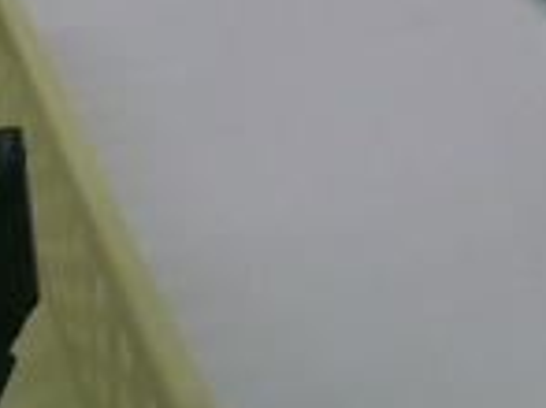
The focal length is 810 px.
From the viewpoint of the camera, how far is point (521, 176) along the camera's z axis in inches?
11.34

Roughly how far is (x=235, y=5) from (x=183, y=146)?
99 millimetres

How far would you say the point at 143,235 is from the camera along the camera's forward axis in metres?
0.261

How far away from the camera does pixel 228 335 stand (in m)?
0.235

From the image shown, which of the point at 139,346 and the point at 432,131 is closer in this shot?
the point at 139,346

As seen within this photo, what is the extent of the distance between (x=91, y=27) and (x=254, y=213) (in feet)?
0.428

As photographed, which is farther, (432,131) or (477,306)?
(432,131)

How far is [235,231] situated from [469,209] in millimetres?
80

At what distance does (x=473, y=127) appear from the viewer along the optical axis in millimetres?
306

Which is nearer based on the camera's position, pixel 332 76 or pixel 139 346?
pixel 139 346

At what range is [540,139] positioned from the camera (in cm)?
30.3

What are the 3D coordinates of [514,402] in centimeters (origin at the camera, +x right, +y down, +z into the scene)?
(6.5, 5.3, 22.3)

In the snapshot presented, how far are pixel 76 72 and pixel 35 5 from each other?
0.180 ft

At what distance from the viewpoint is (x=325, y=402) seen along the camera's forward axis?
22.2cm

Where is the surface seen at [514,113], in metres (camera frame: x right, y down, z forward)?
(0.095, -0.036, 0.313)

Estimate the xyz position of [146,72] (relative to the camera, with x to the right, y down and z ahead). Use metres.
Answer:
(-0.051, -0.053, 0.323)

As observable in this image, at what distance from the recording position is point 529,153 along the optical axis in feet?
0.974

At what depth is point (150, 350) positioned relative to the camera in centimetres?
13.3

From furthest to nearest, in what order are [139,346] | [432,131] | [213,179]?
[432,131], [213,179], [139,346]

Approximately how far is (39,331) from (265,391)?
65 millimetres

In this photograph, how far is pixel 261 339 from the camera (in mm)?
235

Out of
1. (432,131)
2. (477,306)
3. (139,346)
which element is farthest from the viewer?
(432,131)

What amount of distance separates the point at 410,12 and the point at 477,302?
6.52 inches
